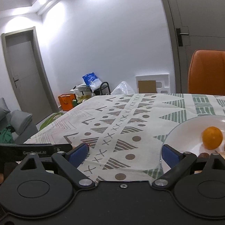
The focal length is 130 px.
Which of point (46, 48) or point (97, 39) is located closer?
point (97, 39)

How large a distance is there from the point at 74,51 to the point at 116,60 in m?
0.847

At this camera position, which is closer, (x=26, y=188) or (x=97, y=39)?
(x=26, y=188)

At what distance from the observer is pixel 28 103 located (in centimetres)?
226.6

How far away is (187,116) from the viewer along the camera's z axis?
11.30 inches

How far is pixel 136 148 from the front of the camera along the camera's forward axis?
0.802ft

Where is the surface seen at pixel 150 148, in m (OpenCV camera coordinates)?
(0.071, 0.069, 0.230)

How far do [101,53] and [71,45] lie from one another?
2.184 feet

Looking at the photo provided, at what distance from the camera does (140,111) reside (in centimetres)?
37.0

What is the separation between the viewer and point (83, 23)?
168.3 cm

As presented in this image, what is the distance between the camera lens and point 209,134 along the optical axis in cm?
17.0

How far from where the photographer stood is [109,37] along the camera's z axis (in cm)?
162.3

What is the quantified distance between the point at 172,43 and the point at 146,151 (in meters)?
1.519

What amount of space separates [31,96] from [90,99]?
2355 mm

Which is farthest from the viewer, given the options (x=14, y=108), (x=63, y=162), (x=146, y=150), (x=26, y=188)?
(x=14, y=108)

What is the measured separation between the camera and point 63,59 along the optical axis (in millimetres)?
2236

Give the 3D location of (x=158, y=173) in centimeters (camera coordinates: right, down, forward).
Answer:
(7.1, 9.6, 17.8)
